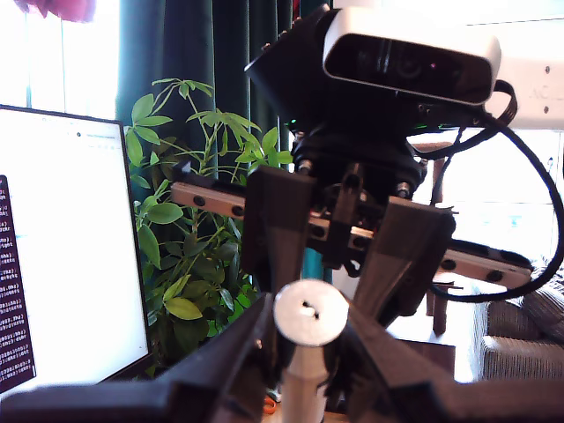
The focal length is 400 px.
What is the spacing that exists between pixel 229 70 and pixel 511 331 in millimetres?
2430

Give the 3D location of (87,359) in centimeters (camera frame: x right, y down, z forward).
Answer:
(-23.0, 15.8, 45.1)

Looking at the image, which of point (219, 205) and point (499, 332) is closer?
point (219, 205)

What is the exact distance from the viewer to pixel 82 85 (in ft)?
2.783

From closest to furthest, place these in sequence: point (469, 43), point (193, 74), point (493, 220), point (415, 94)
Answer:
point (469, 43), point (415, 94), point (193, 74), point (493, 220)

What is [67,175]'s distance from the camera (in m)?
0.431

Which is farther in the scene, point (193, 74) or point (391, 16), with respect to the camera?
point (193, 74)

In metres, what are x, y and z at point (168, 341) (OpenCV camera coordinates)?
(-0.189, 0.187, 0.613)

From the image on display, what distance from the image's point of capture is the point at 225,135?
834mm

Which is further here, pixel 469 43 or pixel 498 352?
pixel 498 352

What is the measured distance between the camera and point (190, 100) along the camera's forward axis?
0.684m

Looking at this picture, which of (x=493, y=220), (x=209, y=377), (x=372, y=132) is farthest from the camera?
(x=493, y=220)

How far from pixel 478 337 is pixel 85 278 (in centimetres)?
253.5

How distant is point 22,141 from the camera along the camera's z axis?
0.388m

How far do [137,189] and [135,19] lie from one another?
282 millimetres

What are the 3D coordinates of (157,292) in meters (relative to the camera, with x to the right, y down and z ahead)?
(-0.216, 0.117, 0.642)

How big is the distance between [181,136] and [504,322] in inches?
98.67

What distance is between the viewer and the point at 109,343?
48.0 centimetres

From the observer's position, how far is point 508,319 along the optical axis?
8.356 ft

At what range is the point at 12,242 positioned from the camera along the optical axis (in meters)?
0.376

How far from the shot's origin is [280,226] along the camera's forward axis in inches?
6.53

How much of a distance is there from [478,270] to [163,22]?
70.3 cm

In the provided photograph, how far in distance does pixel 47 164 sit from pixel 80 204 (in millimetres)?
55
